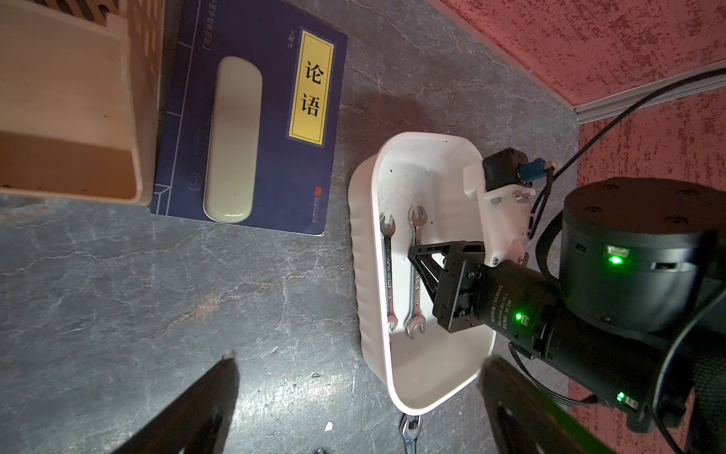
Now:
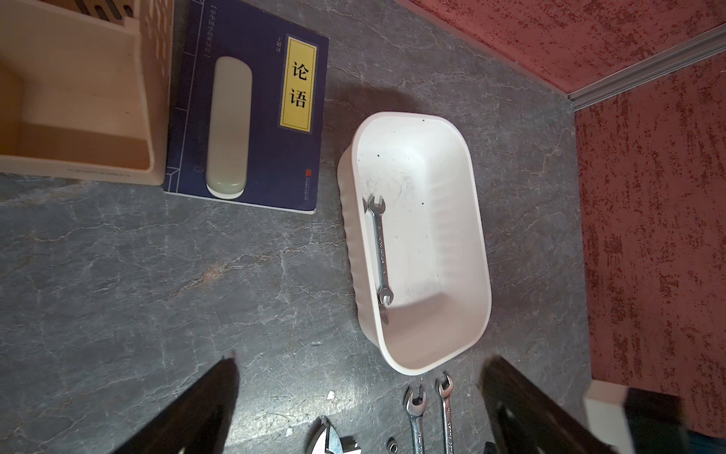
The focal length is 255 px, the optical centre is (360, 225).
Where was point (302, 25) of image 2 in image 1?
[317, 16]
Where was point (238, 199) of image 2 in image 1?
[240, 223]
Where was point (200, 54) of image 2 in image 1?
[198, 46]
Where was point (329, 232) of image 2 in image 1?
[336, 255]
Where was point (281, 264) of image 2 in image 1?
[283, 291]
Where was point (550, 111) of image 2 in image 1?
[558, 125]
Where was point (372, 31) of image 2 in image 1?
[393, 29]
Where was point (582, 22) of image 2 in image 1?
[604, 38]
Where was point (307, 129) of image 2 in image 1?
[319, 142]
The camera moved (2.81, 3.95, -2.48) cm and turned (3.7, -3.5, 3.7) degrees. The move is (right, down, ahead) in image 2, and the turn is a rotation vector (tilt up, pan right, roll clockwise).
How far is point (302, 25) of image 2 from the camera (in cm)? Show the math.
In image 1: (317, 16)
Lens distortion: small, but non-square pixels can throw off triangulation
Depth by eye ≈ 29.1 cm
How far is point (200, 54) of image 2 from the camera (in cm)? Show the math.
In image 1: (198, 46)
Lens distortion: small, but non-square pixels can throw off triangulation
Depth by eye ≈ 23.2 cm
